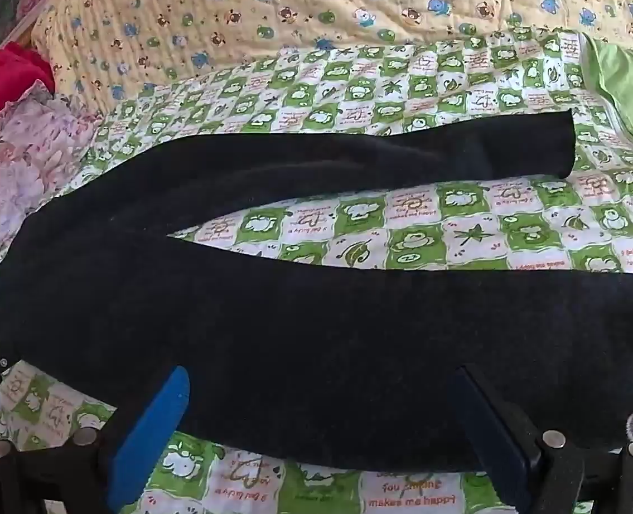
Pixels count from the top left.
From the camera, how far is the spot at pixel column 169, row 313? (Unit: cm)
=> 22.2 cm
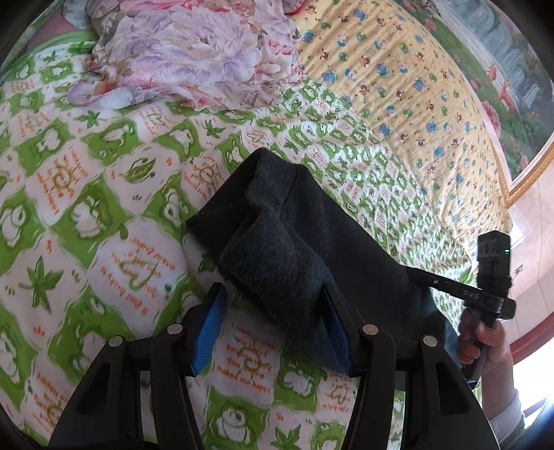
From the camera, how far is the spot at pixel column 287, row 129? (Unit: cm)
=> 26.9 cm
